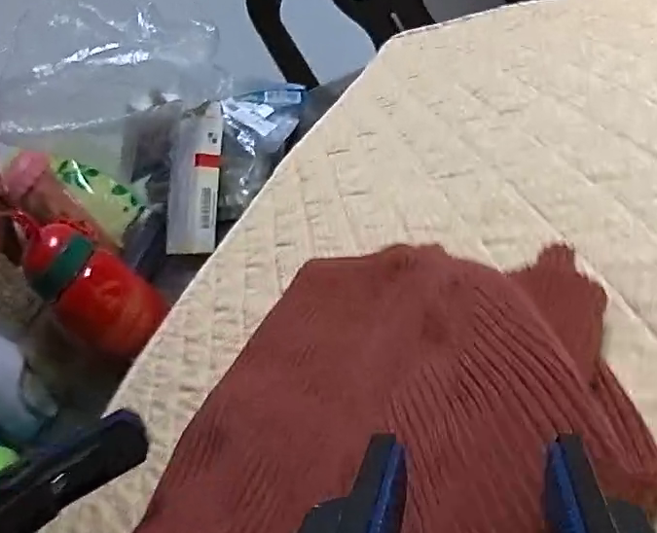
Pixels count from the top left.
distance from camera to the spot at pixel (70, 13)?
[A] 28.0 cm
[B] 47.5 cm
B
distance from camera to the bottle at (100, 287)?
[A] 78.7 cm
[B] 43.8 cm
B
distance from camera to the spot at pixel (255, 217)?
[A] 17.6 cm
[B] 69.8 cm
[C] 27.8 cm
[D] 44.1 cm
D
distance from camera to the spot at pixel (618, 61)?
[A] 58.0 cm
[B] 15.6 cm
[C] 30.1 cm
C
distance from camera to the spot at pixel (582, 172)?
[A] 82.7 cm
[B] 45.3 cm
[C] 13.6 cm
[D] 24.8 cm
D
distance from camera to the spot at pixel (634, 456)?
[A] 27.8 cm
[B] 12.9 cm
B
